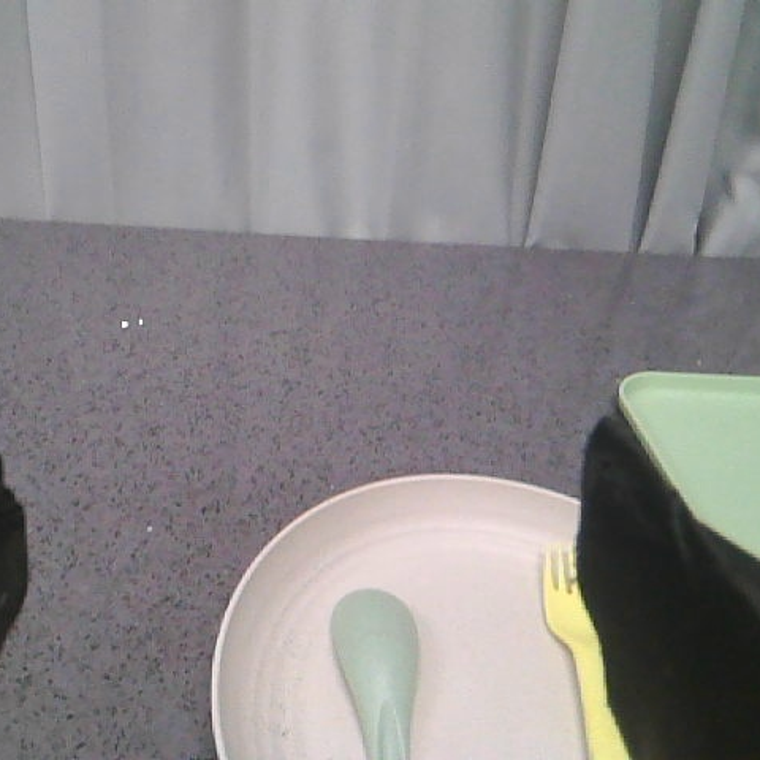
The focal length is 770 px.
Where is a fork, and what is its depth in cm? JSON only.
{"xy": [567, 618], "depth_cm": 34.7}
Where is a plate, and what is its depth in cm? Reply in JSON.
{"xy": [452, 542], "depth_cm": 38.4}
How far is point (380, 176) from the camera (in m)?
0.703
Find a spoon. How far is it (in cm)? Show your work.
Pixel: (374, 632)
Edges: (344, 674), (415, 674)
Apparent span = 415 − 344 = 71 px
Real span ≈ 2.9 cm
Depth = focal length × real span ÷ apparent span = 770 × 2.9 ÷ 71 = 31.5 cm
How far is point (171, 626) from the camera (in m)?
0.343
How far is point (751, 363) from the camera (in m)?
0.570
